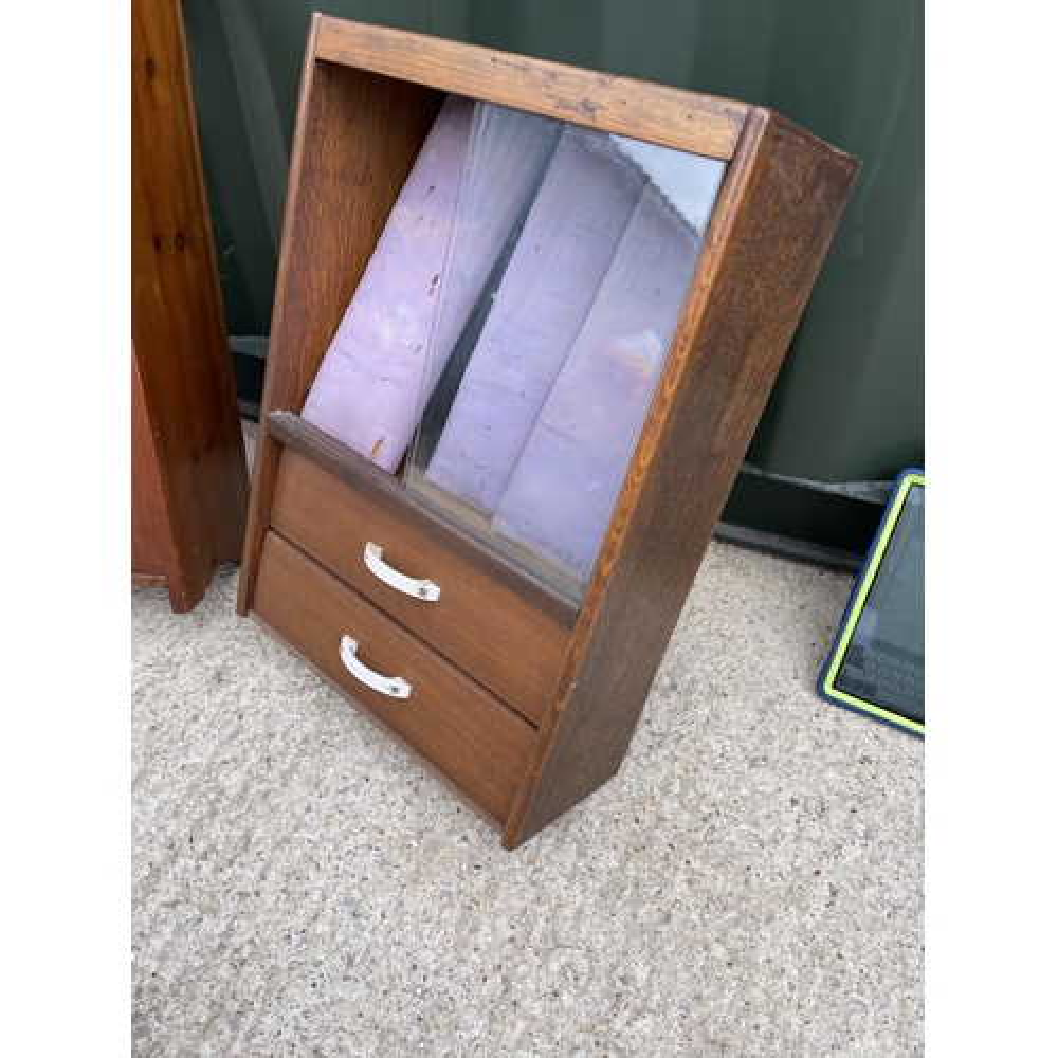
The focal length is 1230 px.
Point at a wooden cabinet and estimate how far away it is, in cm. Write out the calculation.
Position in the image: (422, 549)
Edge pixels: (453, 790), (580, 73)
Size in pixels = √((580 − 453)² + (790 − 73)²) = 728 px
Real size ≈ 68.4 cm
Depth = focal length × real size / size in pixels = 1230 × 68.4 / 728 = 115.6 cm
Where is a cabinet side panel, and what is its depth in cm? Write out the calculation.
Position in the image: (688, 453)
Edge pixels: (511, 847), (809, 136)
Size in pixels = √((809 − 511)² + (847 − 136)²) = 771 px
Real size ≈ 64.6 cm
Depth = focal length × real size / size in pixels = 1230 × 64.6 / 771 = 103.1 cm
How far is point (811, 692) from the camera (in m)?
1.436
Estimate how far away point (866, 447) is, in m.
1.464
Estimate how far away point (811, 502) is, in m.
1.577
